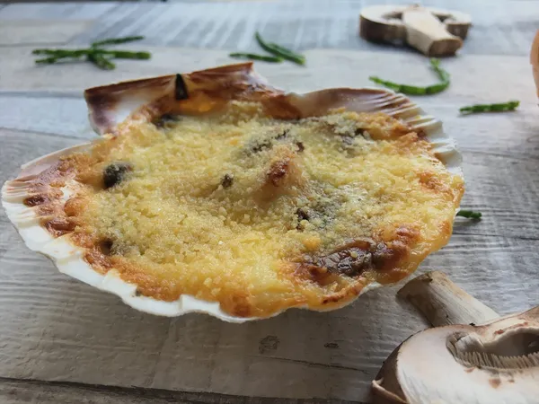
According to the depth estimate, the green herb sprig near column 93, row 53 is 35.6 centimetres from the camera.
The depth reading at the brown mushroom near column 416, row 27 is 36.1 centimetres.
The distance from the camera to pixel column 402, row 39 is 37.5 centimetres.
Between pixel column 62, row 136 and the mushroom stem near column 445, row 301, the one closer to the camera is the mushroom stem near column 445, row 301.
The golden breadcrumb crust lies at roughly 19.9 centimetres from the camera.
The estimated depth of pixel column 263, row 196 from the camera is 20.1 centimetres.
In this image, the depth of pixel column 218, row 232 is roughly 19.2 centimetres.
